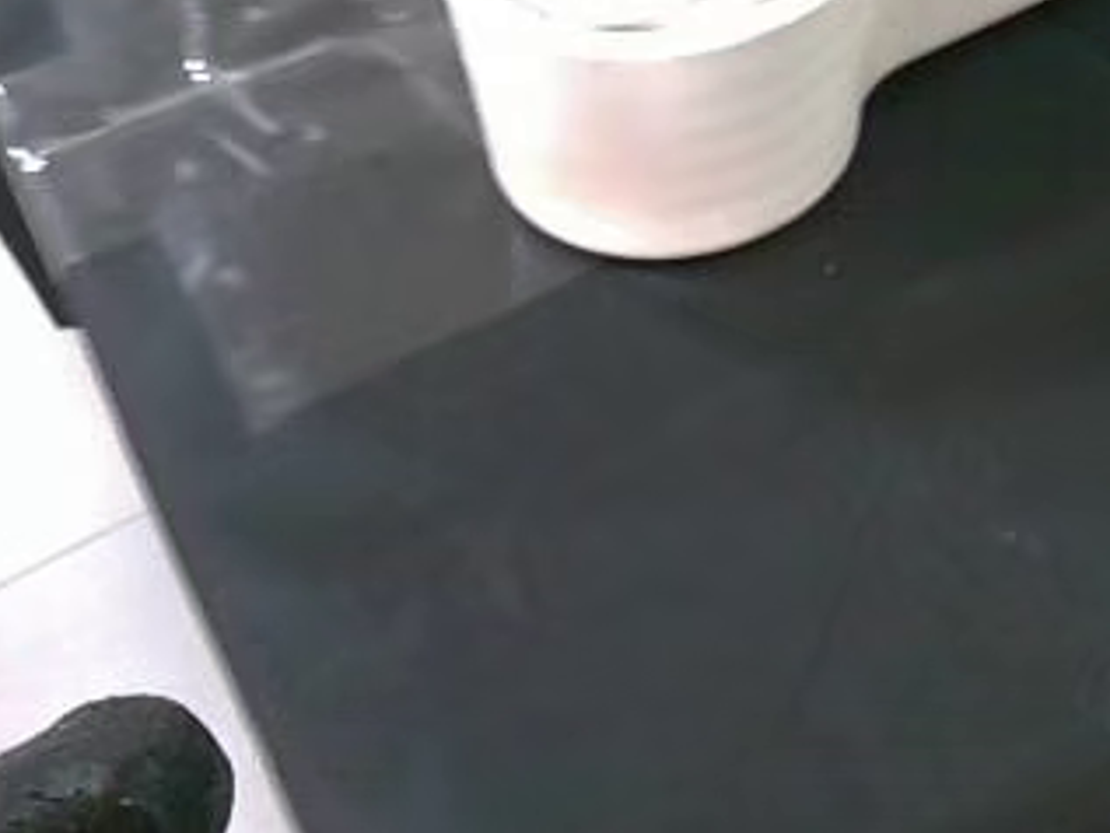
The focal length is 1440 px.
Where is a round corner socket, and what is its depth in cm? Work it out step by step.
Pixel: (674, 141)
Edges: (476, 106), (874, 80)
Span in the image = √((874 - 476)² + (106 - 80)²) = 399 px
Physical span ≈ 6.3 cm
Distance = focal length · physical span / span in the image = 1440 · 6.3 / 399 = 22.7 cm
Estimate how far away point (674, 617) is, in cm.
19.7
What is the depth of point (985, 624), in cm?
19.2
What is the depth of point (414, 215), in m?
0.247
